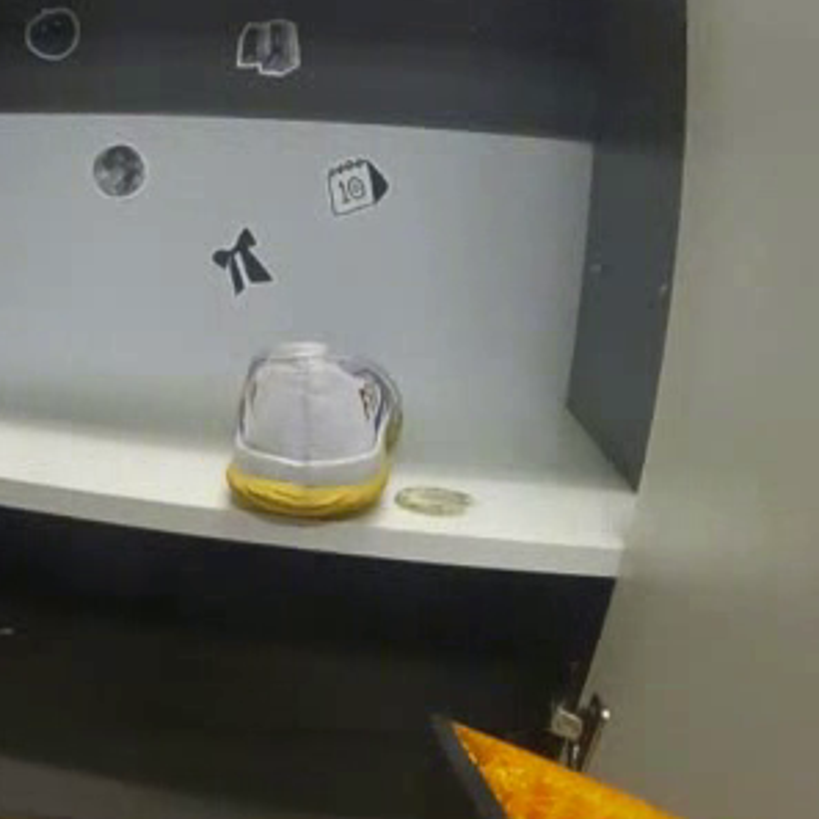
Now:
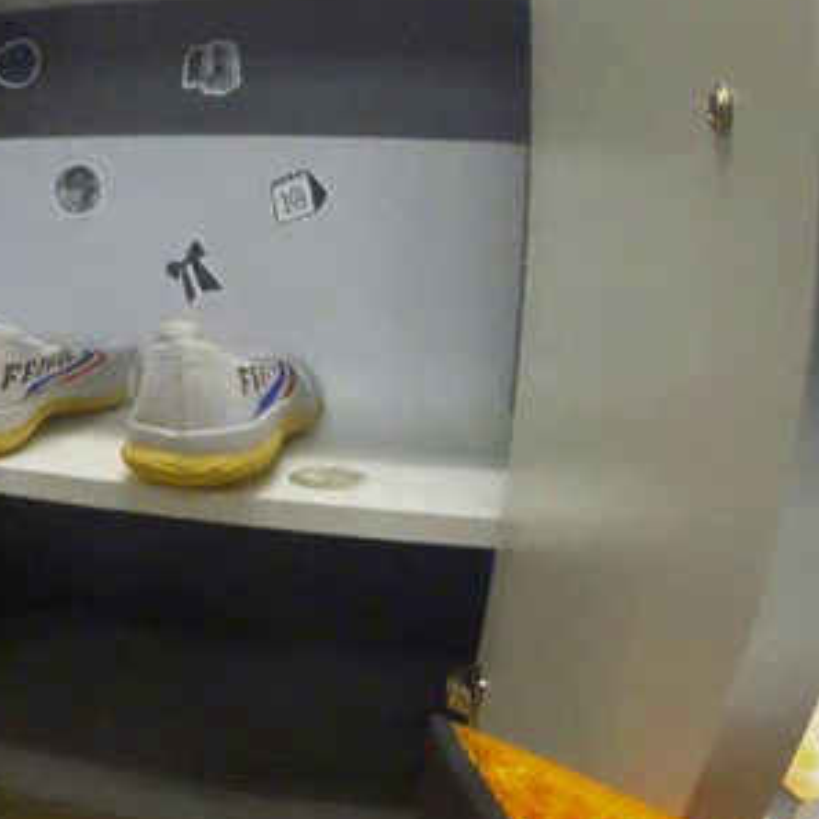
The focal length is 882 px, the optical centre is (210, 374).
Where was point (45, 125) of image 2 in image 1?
[83, 100]
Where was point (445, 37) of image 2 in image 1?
[520, 29]
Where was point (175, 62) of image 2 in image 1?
[228, 39]
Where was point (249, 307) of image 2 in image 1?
[302, 302]
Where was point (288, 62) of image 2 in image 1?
[349, 45]
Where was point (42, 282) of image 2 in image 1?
[76, 268]
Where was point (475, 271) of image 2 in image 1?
[538, 272]
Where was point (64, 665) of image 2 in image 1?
[107, 677]
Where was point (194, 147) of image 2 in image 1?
[245, 130]
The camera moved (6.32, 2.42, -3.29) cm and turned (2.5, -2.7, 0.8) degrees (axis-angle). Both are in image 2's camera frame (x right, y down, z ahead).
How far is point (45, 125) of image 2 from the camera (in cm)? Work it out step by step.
In image 1: (83, 100)
Lens distortion: too large to triangulate
Estimated depth ≈ 65.5 cm
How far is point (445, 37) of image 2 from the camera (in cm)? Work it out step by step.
In image 1: (520, 29)
Lens distortion: too large to triangulate
Estimated depth ≈ 57.0 cm
